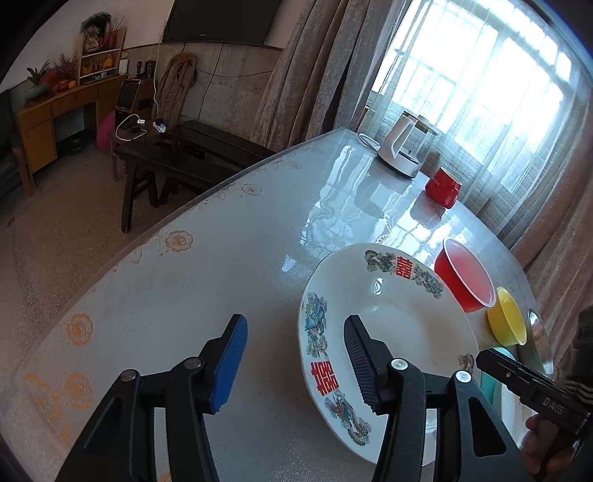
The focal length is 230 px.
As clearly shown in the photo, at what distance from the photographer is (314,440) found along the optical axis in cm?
11.8

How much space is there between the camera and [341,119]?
2.805 feet

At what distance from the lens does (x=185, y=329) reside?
5.62 inches

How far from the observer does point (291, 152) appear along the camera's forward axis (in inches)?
15.42

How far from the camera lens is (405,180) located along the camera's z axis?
536 mm

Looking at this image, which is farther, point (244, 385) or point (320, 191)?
point (320, 191)

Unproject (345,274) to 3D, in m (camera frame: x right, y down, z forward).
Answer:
(0.041, 0.012, 0.183)

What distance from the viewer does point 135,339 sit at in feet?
0.404

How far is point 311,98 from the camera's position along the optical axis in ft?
2.789

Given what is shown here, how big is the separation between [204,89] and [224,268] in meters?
1.543

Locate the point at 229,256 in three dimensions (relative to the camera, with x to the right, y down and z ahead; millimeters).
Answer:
(-58, -3, 198)

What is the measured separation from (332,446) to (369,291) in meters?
0.136

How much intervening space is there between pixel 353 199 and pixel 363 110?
0.798m

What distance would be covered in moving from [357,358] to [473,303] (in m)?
0.218

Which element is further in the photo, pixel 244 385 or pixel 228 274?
pixel 228 274

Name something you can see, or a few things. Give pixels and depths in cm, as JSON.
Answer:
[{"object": "large white plate", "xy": [400, 334], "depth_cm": 18.9}]

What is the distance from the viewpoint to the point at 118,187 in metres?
1.227

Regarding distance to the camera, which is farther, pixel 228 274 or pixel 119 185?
pixel 119 185
